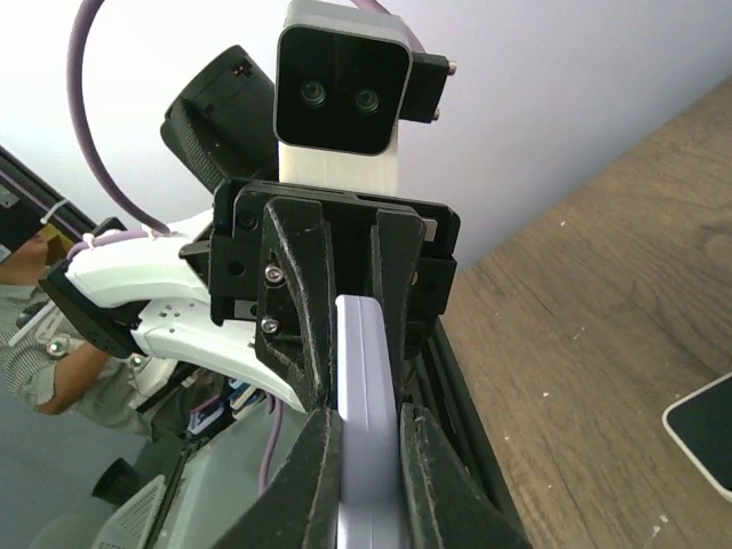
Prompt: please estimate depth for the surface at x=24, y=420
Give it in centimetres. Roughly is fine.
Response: Close to 287 cm.

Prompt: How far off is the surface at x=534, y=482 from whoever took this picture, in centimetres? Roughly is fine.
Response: The depth is 37 cm.

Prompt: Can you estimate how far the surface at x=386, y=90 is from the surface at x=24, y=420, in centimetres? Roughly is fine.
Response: Somewhere around 366 cm.

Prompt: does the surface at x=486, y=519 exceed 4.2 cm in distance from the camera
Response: Yes

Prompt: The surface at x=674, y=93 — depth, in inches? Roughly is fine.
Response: Around 25 in.

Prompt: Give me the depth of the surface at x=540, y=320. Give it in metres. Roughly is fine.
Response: Maybe 0.49 m.

